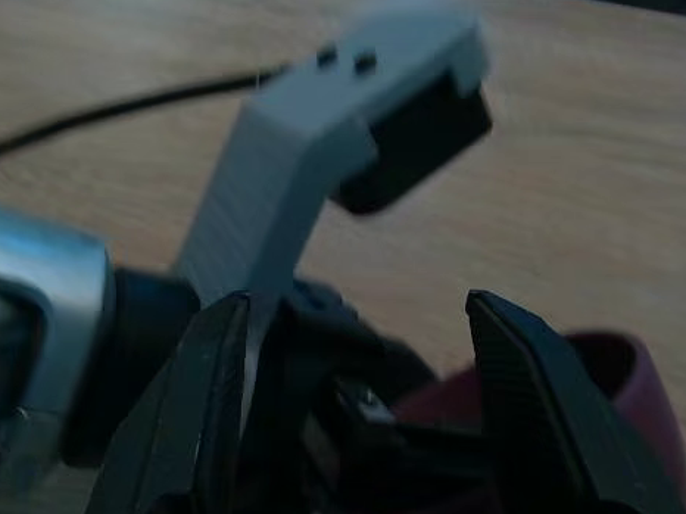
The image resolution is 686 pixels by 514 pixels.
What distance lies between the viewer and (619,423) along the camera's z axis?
78 mm

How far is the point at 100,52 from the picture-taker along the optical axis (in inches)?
14.02

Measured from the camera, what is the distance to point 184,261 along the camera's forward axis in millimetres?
158

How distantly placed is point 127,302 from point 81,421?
0.028 m

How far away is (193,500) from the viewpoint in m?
0.067

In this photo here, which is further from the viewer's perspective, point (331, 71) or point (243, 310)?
point (331, 71)

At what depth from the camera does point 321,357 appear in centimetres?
14.1

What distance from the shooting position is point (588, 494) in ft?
0.232

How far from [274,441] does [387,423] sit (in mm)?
29

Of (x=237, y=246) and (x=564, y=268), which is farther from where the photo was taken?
(x=564, y=268)

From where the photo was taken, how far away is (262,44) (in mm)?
388

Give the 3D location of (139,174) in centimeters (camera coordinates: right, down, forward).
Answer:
(-9.8, -4.0, 28.1)

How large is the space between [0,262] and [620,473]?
112 millimetres

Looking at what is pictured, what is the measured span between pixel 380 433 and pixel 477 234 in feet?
0.601

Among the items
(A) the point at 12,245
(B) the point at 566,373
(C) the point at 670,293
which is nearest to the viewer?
(B) the point at 566,373

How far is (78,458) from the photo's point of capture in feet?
0.448

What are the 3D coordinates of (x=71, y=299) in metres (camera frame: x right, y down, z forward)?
(-0.057, 0.009, 0.122)

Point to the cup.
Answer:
(623, 395)
